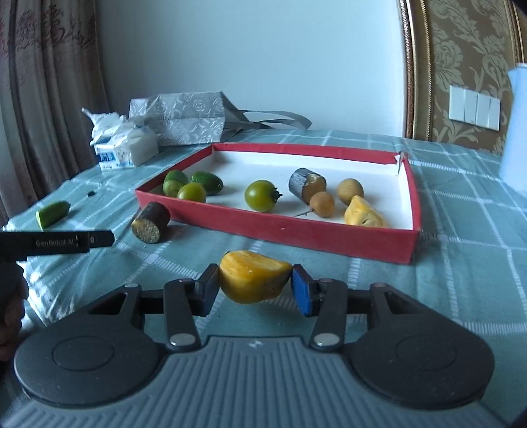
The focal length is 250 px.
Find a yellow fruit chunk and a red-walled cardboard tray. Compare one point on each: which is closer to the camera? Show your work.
Yellow fruit chunk: pixel (251, 277), depth ≈ 12.5 cm
Red-walled cardboard tray: pixel (390, 189), depth ≈ 27.9 cm
Depths: 12.5 < 27.9
Closer: yellow fruit chunk
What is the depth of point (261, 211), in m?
0.263
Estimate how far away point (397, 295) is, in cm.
7.3
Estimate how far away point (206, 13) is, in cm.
64.1
